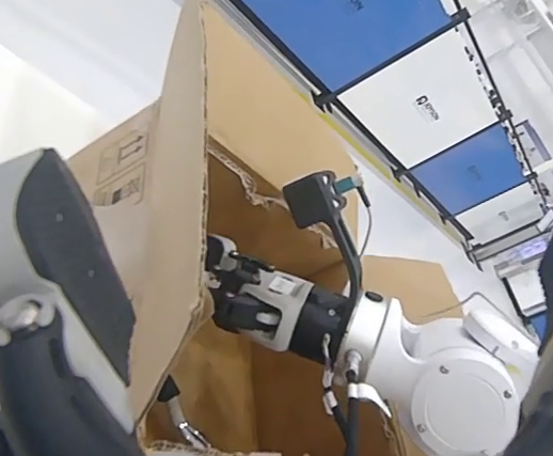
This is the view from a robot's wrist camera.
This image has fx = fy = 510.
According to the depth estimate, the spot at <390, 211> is 3.80 m from the camera.
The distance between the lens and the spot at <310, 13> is 2.75 m.
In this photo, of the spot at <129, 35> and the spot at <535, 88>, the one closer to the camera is the spot at <129, 35>.
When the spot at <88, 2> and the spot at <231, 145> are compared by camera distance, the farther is the spot at <88, 2>.
